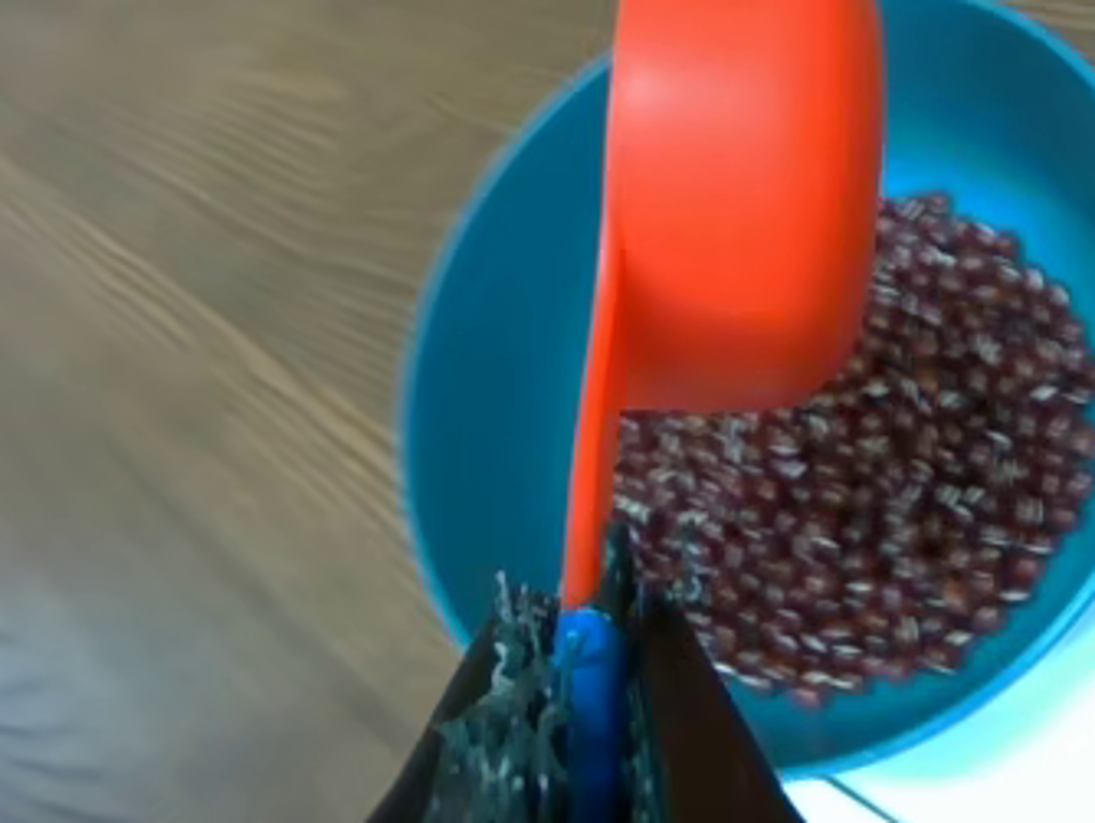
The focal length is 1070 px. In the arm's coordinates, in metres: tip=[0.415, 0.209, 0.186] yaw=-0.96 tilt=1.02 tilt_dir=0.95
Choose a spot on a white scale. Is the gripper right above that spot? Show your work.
White scale: at (1031, 782)
Where the gripper would land: (900, 738)
Gap right in the picture ≈ 0.007 m
Gap up in the picture ≈ -0.002 m
Picture right, in the arm's axes = (cos(yaw), sin(yaw)) = (cos(-0.96), sin(-0.96)) = (0.574, -0.819)
Picture up, in the arm's axes = (-sin(yaw), cos(yaw)) = (0.819, 0.574)
Move = gap right · picture right + gap up · picture up = 0.007 · (0.574, -0.819) + (-0.002) · (0.819, 0.574) = (0.002, -0.007) m
Goal = tip + move = (0.415, 0.209) + (0.002, -0.007) = (0.417, 0.202) m
Distance to move = √(0.002² + (-0.007)²) = 0.007 m
Lined up (within 0.02 m)? 0.007 < 0.02, so yes
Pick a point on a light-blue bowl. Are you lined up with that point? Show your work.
Light-blue bowl: at (1014, 132)
Where the gripper would land: (900, 738)
Gap right in the picture ≈ 0.033 m
Gap up in the picture ≈ 0.124 m
Picture right, in the arm's axes = (cos(yaw), sin(yaw)) = (cos(-0.96), sin(-0.96)) = (0.574, -0.819)
Picture up, in the arm's axes = (-sin(yaw), cos(yaw)) = (0.819, 0.574)
Move = gap right · picture right + gap up · picture up = 0.033 · (0.574, -0.819) + 0.124 · (0.819, 0.574) = (0.120, 0.044) m
Goal = tip + move = (0.415, 0.209) + (0.120, 0.044) = (0.535, 0.253) m
Distance to move = √(0.120² + 0.044²) = 0.128 m
Lined up (within 0.02 m)? 0.128 ≥ 0.02, so no
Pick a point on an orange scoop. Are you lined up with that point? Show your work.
Orange scoop: at (745, 44)
Where the gripper would land: (900, 738)
Gap right in the picture ≈ 0.018 m, ignoring height (the point only appears left of the landing spot because of the viewpoint)
Gap up in the picture ≈ 0.058 m
Picture right, in the arm's axes = (cos(yaw), sin(yaw)) = (cos(-0.96), sin(-0.96)) = (0.574, -0.819)
Picture up, in the arm's axes = (-sin(yaw), cos(yaw)) = (0.819, 0.574)
Move = gap right · picture right + gap up · picture up = 0.018 · (0.574, -0.819) + 0.058 · (0.819, 0.574) = (0.058, 0.019) m
Goal = tip + move = (0.415, 0.209) + (0.058, 0.019) = (0.473, 0.228) m
Distance to move = √(0.058² + 0.019²) = 0.061 m
Lined up (within 0.02 m)? 0.061 ≥ 0.02, so no
